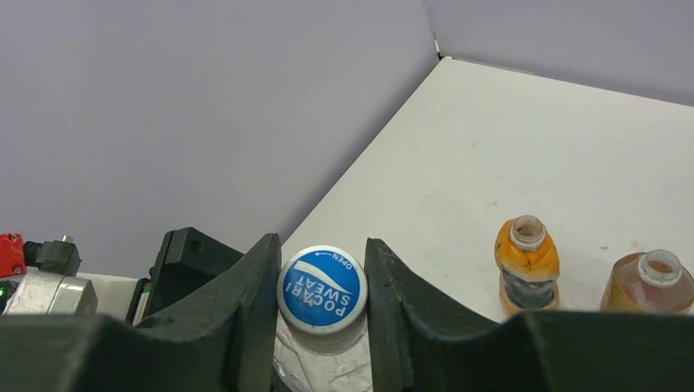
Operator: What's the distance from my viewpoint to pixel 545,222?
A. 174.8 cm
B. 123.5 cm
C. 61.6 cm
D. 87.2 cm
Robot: C
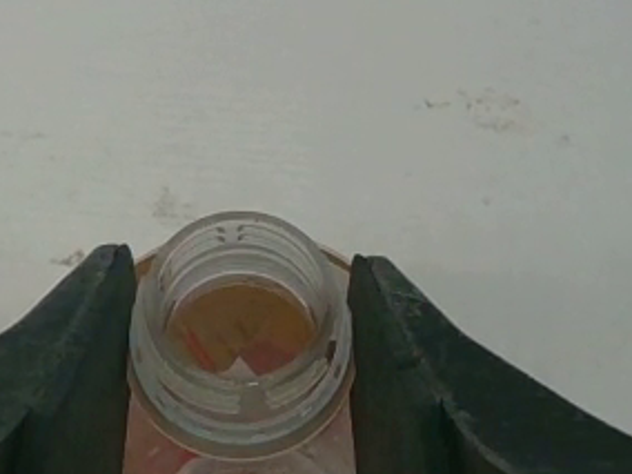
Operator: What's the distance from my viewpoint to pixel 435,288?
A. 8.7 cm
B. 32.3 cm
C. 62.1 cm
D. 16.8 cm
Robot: B
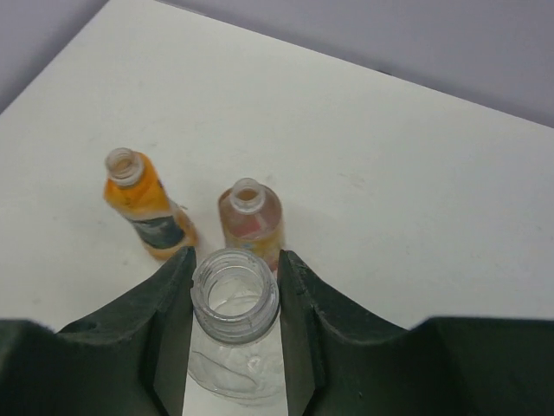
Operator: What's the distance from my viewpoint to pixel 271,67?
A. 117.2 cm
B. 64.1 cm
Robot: B
